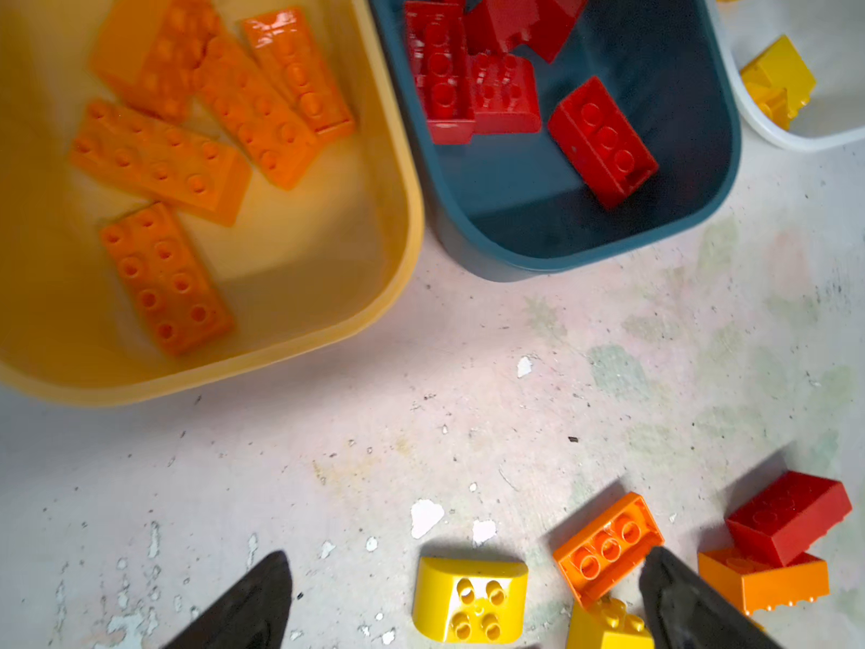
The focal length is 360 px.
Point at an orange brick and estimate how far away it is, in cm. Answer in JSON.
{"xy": [238, 95], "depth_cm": 18.0}
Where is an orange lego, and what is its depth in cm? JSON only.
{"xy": [181, 307], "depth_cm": 17.6}
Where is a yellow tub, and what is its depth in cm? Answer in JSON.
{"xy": [311, 266], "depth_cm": 20.0}
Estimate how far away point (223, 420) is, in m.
0.189
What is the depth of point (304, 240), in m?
0.200
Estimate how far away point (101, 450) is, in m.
0.178
